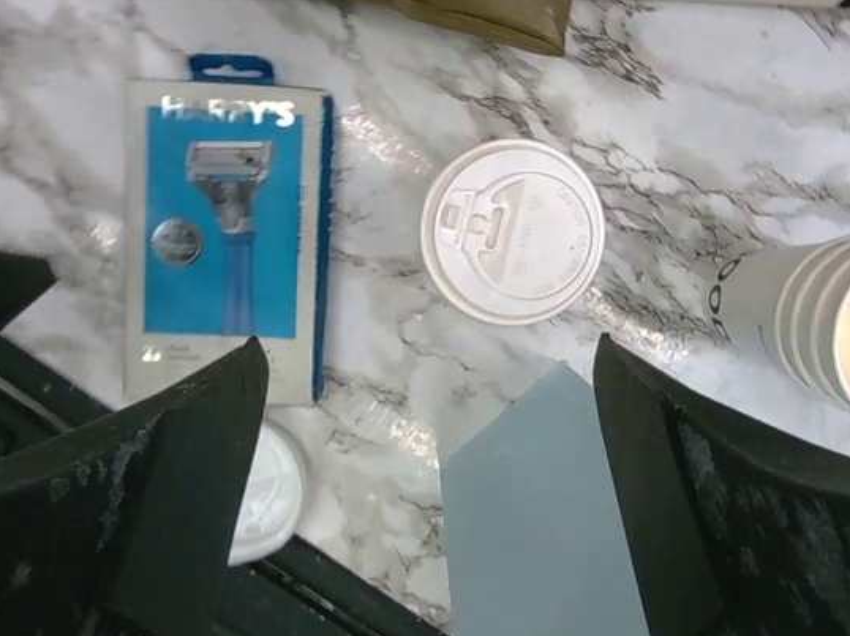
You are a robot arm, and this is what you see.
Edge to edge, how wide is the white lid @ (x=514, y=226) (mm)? 85 millimetres
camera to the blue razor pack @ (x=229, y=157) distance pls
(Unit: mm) 362 millimetres
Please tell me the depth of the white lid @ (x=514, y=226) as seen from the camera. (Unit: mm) 289 millimetres
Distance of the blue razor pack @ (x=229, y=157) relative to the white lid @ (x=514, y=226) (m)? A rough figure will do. 0.18 metres
